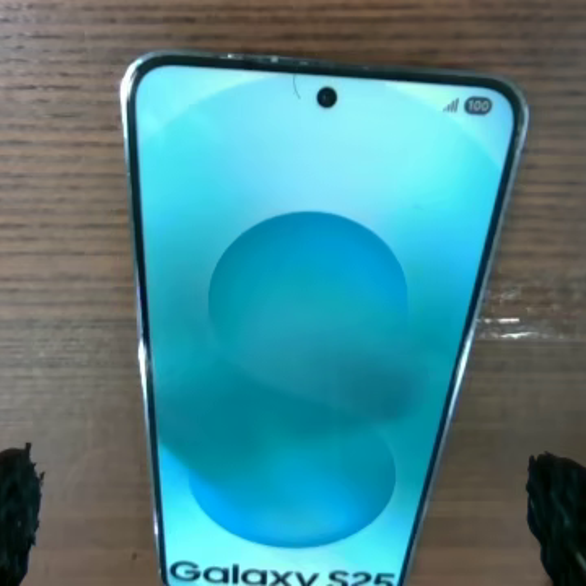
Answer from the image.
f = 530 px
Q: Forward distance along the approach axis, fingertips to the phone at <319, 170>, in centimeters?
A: 2.5 cm.
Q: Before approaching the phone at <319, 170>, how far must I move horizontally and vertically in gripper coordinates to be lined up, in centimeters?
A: Right 0.6 cm, up 5.0 cm.
